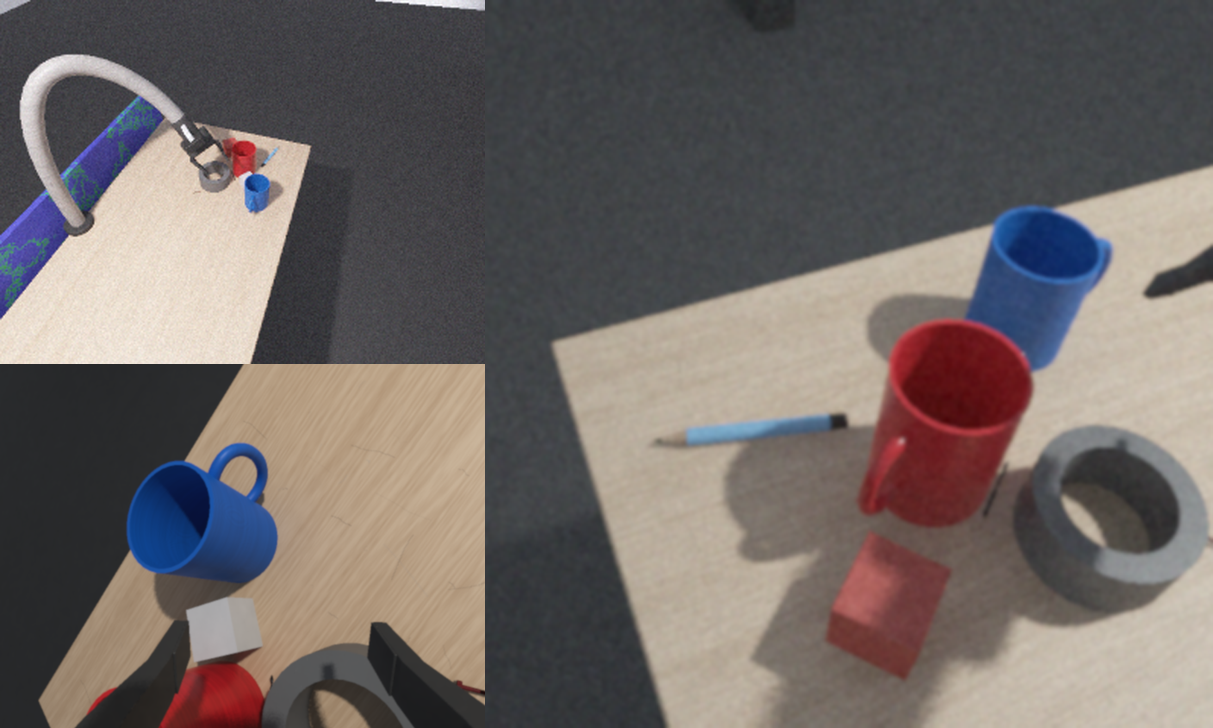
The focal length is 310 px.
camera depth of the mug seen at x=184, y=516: 11.4 in
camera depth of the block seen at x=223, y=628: 9.9 in
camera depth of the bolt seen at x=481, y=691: 7.5 in
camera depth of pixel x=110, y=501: 66.4 in
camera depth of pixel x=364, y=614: 9.4 in
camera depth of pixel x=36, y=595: 74.2 in
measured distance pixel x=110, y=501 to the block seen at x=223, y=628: 63.8 in
